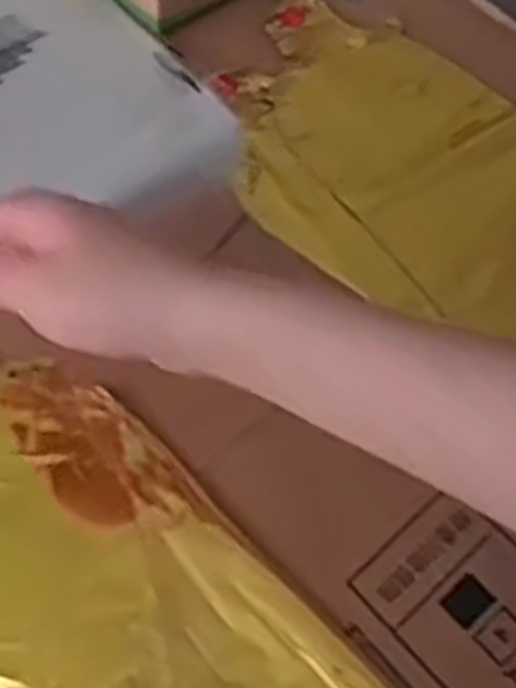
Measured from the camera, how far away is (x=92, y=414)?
49.2 cm

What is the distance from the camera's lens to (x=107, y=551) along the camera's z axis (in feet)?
1.519

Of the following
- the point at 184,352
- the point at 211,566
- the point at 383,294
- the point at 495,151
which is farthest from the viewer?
the point at 495,151

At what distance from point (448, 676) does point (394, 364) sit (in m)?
0.140

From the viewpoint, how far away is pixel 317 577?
46.7 centimetres

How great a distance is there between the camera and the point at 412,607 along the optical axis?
0.465 m

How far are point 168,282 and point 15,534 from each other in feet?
0.438

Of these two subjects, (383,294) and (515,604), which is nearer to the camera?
(515,604)

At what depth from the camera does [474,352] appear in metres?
0.386

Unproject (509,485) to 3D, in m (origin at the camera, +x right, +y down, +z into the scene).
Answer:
(0.087, 0.048, 0.390)

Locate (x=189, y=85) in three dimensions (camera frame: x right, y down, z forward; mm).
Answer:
(-38, -141, 588)

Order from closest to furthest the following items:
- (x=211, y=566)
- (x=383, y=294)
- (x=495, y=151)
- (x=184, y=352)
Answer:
(x=184, y=352)
(x=211, y=566)
(x=383, y=294)
(x=495, y=151)

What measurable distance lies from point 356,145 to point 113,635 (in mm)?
291

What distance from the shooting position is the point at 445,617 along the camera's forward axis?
0.464 m

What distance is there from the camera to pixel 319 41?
0.612 m

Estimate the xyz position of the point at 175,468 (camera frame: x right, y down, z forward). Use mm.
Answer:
(-35, 52, 479)

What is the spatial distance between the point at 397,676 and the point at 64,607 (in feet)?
0.438

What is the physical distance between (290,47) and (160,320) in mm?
262

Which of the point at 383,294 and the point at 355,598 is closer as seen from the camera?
the point at 355,598

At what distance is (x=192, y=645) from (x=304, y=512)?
7.2cm

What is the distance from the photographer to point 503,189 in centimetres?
58.2

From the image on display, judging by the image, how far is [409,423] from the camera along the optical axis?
39.9 cm

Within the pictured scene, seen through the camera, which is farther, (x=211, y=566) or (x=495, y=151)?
(x=495, y=151)
